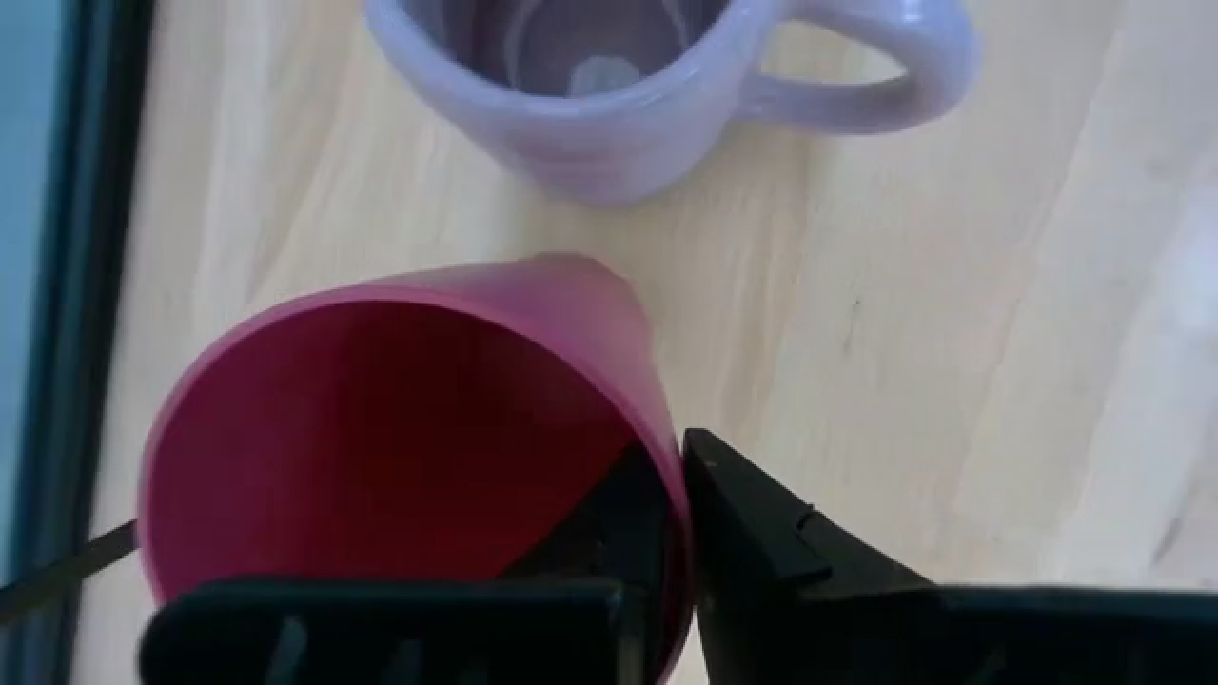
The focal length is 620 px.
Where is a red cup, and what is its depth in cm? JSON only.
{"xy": [391, 429], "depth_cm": 14.4}
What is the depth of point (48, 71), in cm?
24.4
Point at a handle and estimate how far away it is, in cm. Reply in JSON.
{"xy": [920, 29], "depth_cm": 11.3}
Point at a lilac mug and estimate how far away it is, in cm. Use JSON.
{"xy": [564, 120], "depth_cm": 10.8}
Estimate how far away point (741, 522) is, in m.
0.07
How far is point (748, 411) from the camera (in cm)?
26.5
